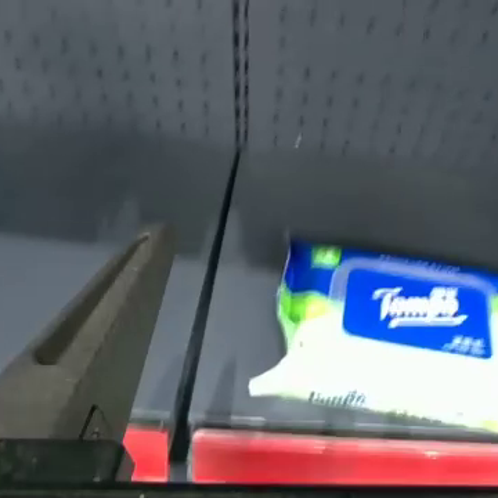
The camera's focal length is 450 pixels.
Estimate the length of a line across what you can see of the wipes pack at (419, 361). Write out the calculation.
Physical span ≈ 10.9 cm
Endpoints: (410, 415), (438, 263)
Apparent span = √((438 − 410)² + (415 − 263)²) = 155 px
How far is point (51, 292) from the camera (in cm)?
33.7
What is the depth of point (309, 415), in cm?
29.2
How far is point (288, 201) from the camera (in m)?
0.43
